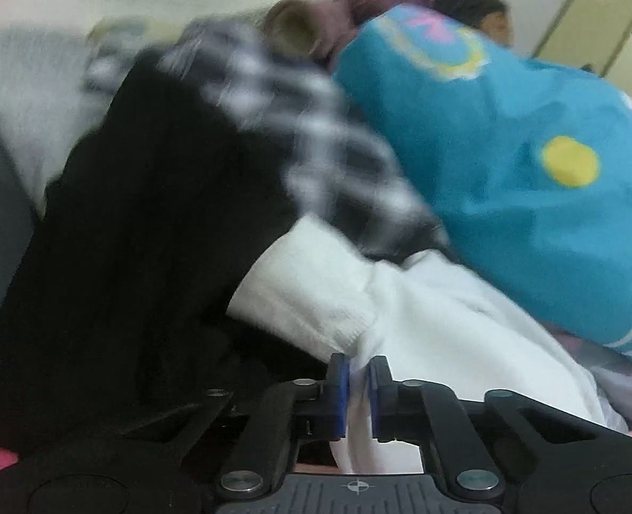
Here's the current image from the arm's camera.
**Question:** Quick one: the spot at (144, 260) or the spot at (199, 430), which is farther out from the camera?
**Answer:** The spot at (144, 260)

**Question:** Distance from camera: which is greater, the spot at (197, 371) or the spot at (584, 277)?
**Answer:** The spot at (584, 277)

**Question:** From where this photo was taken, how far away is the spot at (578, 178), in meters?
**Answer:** About 0.315 metres

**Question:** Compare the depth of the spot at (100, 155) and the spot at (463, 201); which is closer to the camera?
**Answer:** The spot at (100, 155)

